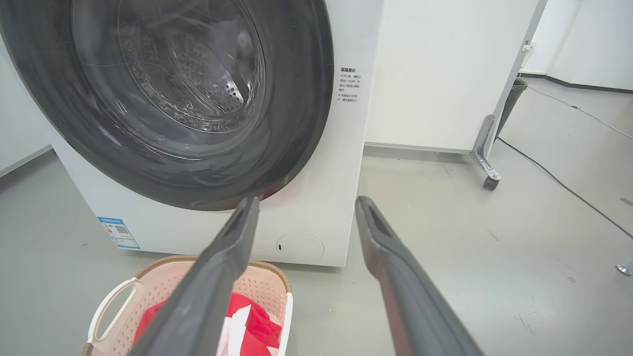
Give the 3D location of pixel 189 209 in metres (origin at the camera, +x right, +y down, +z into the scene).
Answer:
(-0.258, 0.065, 0.495)

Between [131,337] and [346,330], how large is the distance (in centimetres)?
39.4

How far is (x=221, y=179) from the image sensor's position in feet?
1.48

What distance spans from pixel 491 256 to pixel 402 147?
528mm

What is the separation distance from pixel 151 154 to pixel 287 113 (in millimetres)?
262

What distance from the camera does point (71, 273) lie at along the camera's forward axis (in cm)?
58.0

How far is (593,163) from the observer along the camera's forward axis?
3.672 ft

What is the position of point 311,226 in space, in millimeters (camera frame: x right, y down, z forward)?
(-11, 107, 537)

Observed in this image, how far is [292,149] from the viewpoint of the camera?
1.364 ft

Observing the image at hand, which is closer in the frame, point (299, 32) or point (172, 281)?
point (299, 32)

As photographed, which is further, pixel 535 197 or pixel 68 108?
pixel 535 197

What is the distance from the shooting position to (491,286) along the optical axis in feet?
1.88

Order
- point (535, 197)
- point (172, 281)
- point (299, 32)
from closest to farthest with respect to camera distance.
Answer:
1. point (299, 32)
2. point (172, 281)
3. point (535, 197)

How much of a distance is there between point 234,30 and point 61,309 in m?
0.68

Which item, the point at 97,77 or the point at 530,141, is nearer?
the point at 97,77

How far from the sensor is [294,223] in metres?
0.54

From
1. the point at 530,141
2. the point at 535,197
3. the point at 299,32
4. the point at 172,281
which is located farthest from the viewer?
the point at 530,141

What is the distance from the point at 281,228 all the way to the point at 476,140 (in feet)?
2.91

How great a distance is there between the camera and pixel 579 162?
3.668ft

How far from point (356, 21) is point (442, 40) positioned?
0.64 m

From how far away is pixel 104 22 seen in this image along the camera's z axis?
378 mm

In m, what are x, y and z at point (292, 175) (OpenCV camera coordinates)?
(-0.043, -0.004, 0.441)

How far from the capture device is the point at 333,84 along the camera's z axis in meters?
0.39
